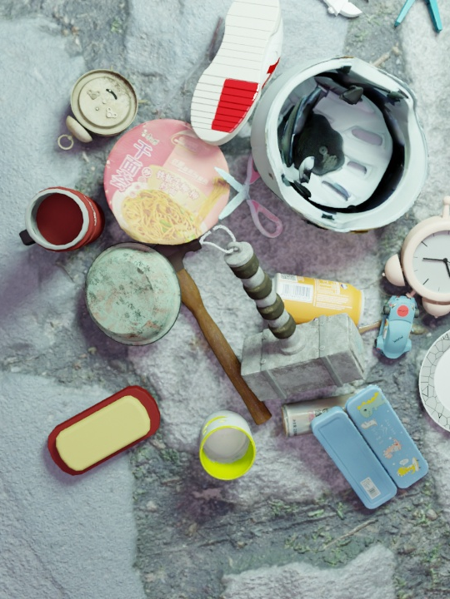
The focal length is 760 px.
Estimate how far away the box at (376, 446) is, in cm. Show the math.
Edge pixels: (334, 406), (391, 498)
Physical span across the view ≈ 17.2 cm
Apparent span = √((391 - 334)² + (498 - 406)²) = 108 px
Depth = focal length × physical span / apparent span = 760 × 17.2 / 108 = 121.0 cm
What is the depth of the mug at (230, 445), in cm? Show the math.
Edge pixels: (227, 410), (227, 480)
Physical span across the view ≈ 10.7 cm
Apparent span = 480 - 410 = 70 px
Depth = focal length × physical span / apparent span = 760 × 10.7 / 70 = 116.2 cm
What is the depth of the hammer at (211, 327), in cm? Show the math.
Edge pixels: (176, 244), (266, 421)
Physical span across the view ≈ 30.8 cm
Apparent span = √((266 - 176)² + (421 - 244)²) = 199 px
Depth = focal length × physical span / apparent span = 760 × 30.8 / 199 = 117.6 cm
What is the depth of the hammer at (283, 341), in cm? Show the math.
Edge pixels: (223, 225), (275, 399)
Physical span across the view ≈ 25.4 cm
Apparent span = √((275 - 223)² + (399 - 225)²) = 182 px
Depth = focal length × physical span / apparent span = 760 × 25.4 / 182 = 106.1 cm
